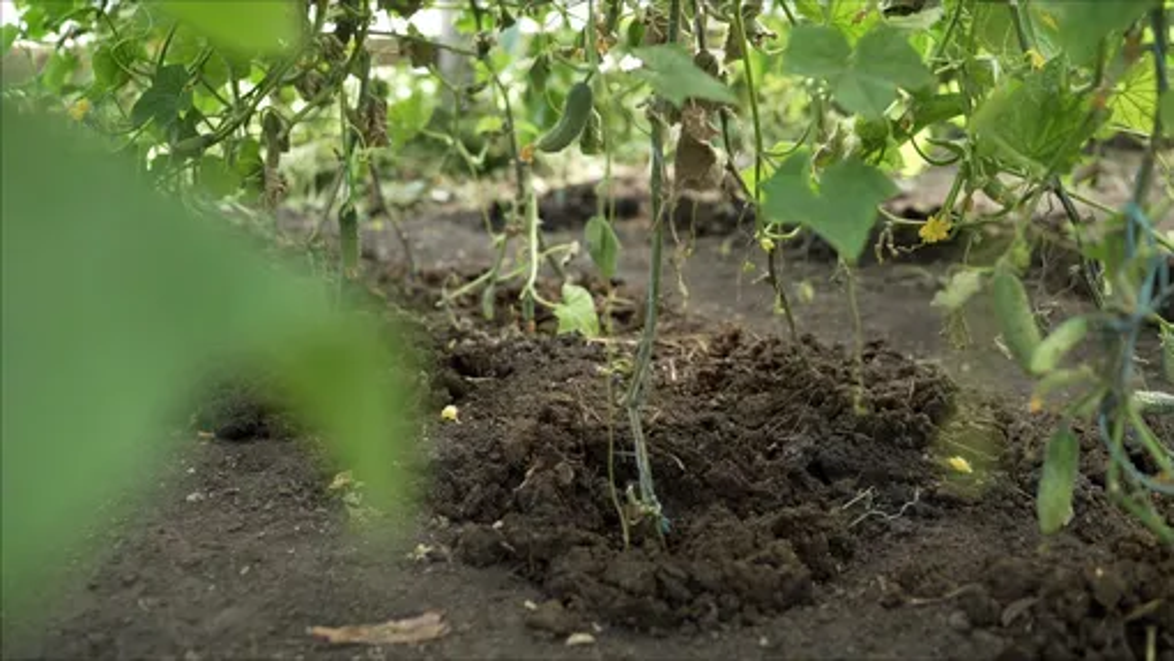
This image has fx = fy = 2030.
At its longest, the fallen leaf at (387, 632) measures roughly 0.11m.
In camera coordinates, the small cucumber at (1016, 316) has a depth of 1.57m.
